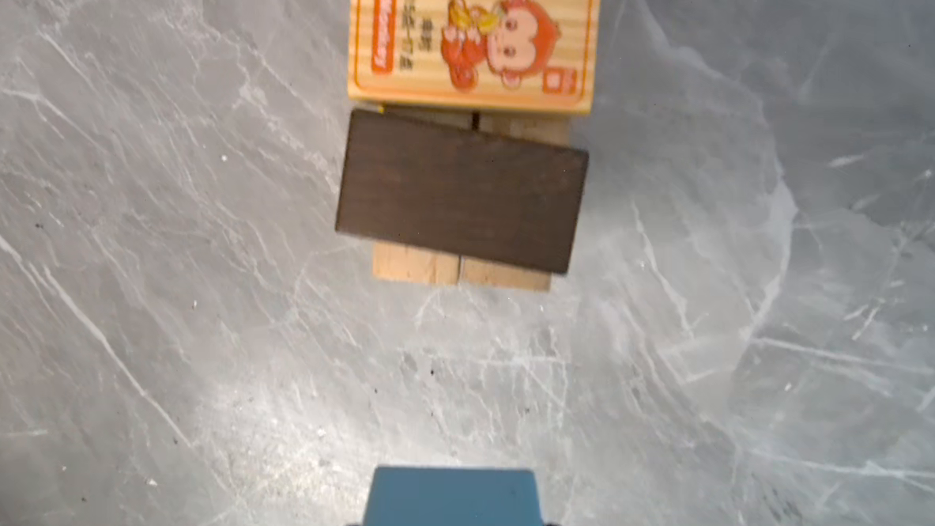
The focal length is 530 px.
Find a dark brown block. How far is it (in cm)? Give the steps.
Location: (466, 193)
Edges: (344, 169), (577, 213)
Apparent size = sqrt((577 - 344)**2 + (213 - 169)**2) = 237 px
True size ~ 5.8 cm
Depth = focal length * true size / apparent size = 530 * 5.8 / 237 = 13.0 cm
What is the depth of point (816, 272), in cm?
18.7
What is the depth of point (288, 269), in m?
0.197
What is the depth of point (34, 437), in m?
0.210
